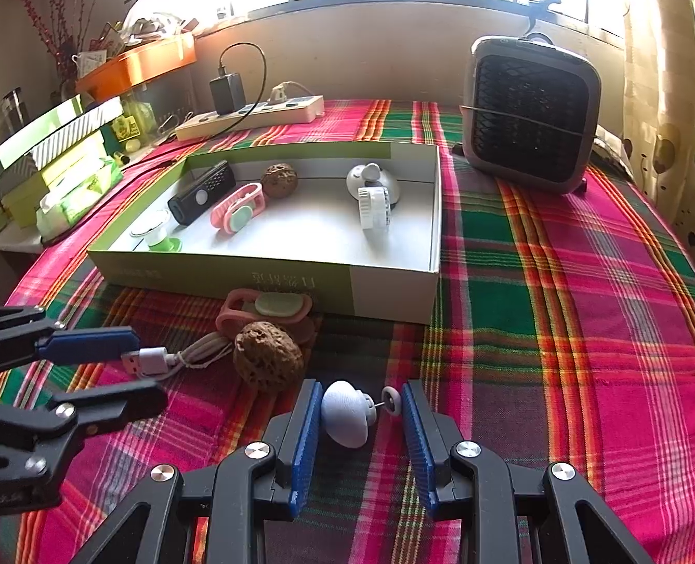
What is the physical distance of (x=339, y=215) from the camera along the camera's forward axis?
0.724 feet

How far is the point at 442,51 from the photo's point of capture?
0.44 meters

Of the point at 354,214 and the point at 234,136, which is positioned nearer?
the point at 354,214

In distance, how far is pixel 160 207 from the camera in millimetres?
249

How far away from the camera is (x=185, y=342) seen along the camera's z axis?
0.514ft

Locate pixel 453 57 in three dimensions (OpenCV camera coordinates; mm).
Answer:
(178, -400, 440)

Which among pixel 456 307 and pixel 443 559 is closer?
pixel 443 559

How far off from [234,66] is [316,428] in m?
0.70

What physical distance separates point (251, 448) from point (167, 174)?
26.7 cm

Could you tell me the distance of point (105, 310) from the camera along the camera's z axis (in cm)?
18.3

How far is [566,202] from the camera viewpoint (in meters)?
0.23

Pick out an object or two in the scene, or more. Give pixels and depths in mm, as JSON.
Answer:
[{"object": "grey fan heater", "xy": [532, 111], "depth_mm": 193}, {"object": "cloth", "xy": [594, 324], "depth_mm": 138}, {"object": "power strip", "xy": [251, 117], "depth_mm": 416}]

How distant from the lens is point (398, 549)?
82 millimetres

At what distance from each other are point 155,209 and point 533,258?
299 mm

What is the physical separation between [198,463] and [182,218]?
19.2 centimetres

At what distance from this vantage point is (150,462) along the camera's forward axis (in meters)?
0.11

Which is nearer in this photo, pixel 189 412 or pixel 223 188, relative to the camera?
pixel 189 412

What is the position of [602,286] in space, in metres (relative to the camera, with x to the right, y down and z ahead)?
(0.162, -0.001, 0.157)
